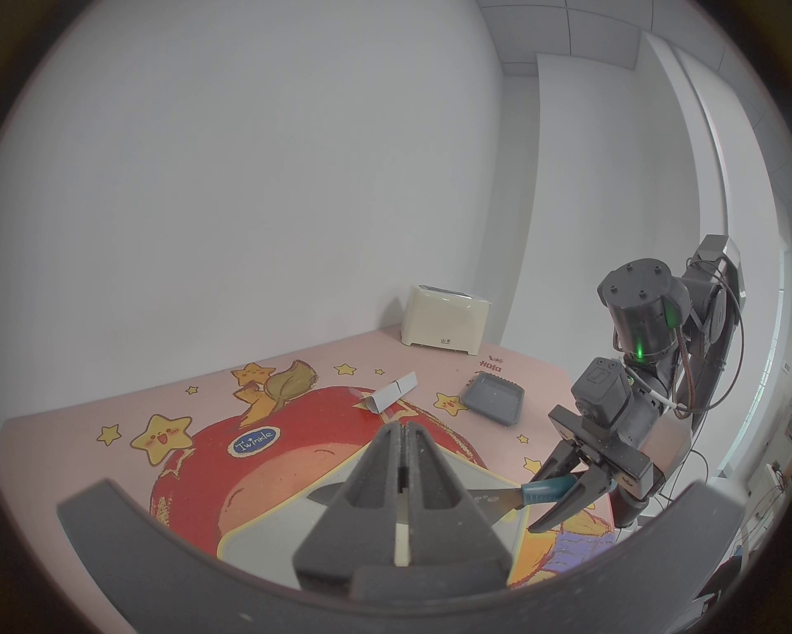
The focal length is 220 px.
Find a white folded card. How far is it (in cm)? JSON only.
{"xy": [392, 392], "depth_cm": 32.7}
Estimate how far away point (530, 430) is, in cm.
29.9
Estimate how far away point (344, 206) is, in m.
0.424
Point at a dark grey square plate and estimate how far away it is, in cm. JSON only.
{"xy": [491, 397], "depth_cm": 38.1}
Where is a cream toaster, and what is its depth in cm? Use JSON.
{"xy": [445, 319], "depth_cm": 56.6}
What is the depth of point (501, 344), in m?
1.326
